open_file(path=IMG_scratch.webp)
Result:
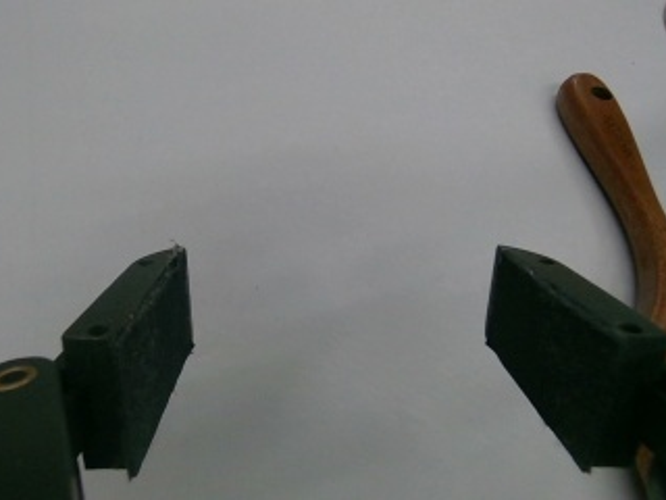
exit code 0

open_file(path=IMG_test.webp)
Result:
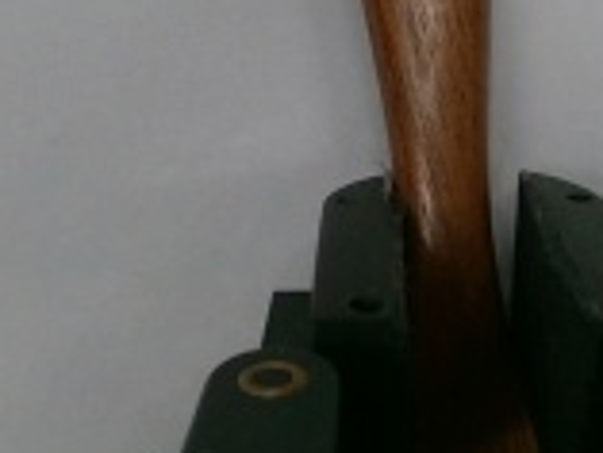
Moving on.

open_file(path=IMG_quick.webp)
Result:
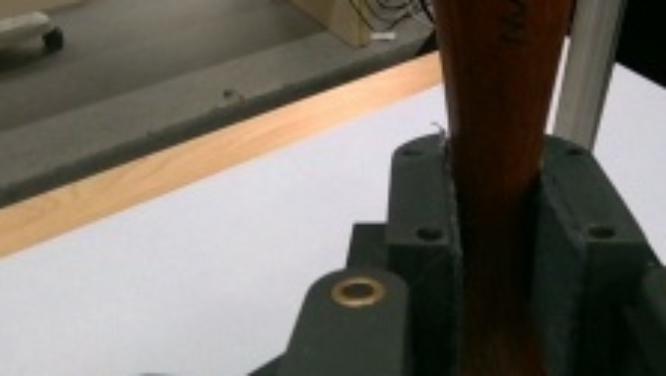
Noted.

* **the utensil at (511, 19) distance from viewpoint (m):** 0.074
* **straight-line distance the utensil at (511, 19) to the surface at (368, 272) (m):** 0.034
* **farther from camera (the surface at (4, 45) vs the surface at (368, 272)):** surface at (4, 45)
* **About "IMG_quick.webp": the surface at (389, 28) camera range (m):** 1.800
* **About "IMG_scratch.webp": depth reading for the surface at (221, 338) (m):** 0.144
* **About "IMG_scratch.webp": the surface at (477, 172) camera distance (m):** 0.199
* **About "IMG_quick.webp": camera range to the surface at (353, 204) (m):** 0.474
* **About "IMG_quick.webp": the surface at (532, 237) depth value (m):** 0.094
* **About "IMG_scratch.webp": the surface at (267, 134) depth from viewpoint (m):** 0.196
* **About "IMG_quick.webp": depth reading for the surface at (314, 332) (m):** 0.066
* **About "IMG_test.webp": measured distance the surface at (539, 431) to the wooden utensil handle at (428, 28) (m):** 0.044
